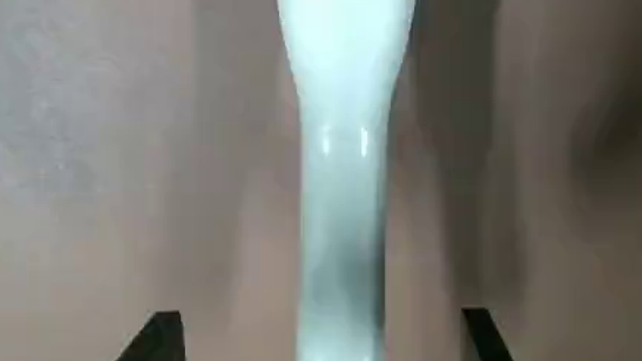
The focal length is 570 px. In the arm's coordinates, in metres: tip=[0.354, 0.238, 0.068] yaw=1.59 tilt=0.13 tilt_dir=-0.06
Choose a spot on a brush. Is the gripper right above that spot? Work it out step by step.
Brush: at (345, 137)
Going straight down, the gripper lands at: (326, 321)
Offset right in the image ≈ 0.005 m
Offset up in the image ≈ 0.050 m
Image right, in the arm's axes = (cos(yaw), sin(yaw)) = (cos(1.59), sin(1.59)) = (-0.019, 1.000)
Image up, in the arm's axes = (-sin(yaw), cos(yaw)) = (-1.000, -0.019)
Move = offset right × image right + offset up × image up = 0.005 × (-0.019, 1.000) + 0.050 × (-1.000, -0.019) = (-0.050, 0.004) m
New position = tip + move = (0.354, 0.238) + (-0.050, 0.004) = (0.304, 0.242) m
Length of the move = √((-0.050)² + 0.004²) = 0.050 m
Lined up (within 0.02 m)? 0.050 ≥ 0.02, so no
